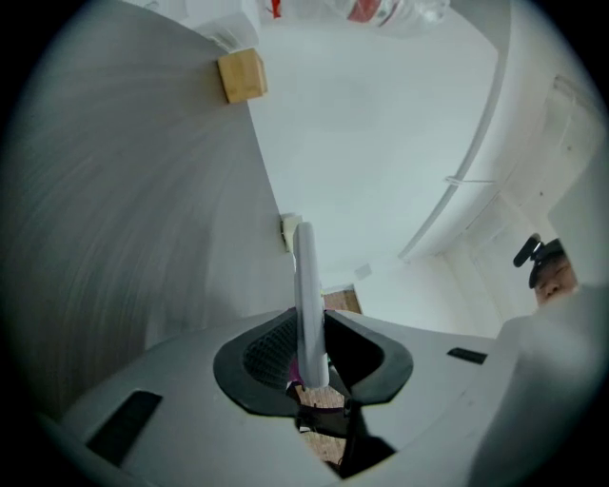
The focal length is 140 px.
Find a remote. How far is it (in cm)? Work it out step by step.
Position in the image: (306, 285)
Endpoints: (295, 306), (323, 304)
Span in the image = sqrt((323 - 295)**2 + (306 - 304)**2) = 28 px
Actual span ~ 2.1 cm
Distance from the camera = focal length * actual span / span in the image = 140 * 2.1 / 28 = 10.5 cm
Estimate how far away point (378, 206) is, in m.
0.942
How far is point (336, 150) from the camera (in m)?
0.598
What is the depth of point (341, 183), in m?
0.750
